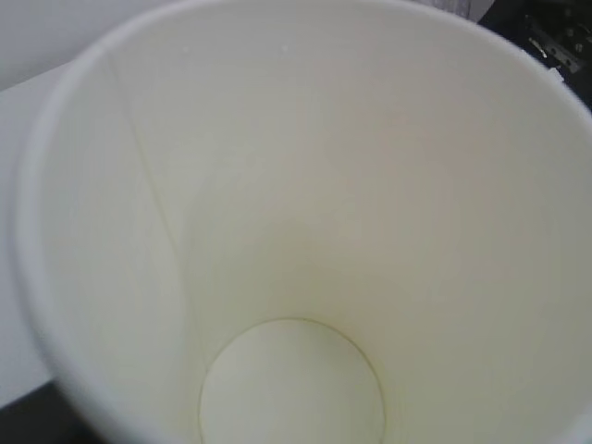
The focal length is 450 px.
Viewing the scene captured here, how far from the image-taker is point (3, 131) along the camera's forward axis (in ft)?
1.269

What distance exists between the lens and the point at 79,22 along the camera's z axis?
48.9 centimetres

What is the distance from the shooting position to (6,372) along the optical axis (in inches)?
9.27

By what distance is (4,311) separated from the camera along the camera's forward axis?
0.262 metres

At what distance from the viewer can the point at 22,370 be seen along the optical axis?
237 mm

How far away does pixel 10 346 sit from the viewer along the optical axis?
0.246 meters

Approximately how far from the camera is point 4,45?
0.438m

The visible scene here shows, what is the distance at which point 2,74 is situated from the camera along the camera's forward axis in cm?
45.0
